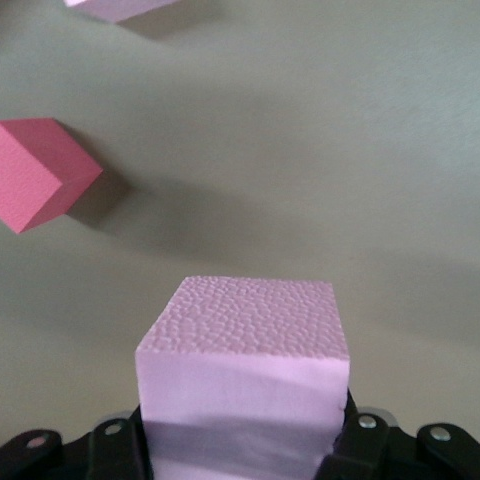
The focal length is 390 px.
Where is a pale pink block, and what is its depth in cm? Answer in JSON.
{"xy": [243, 359], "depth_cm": 10.3}
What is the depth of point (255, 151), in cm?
31.3
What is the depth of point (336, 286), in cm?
34.7
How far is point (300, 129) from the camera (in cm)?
30.4
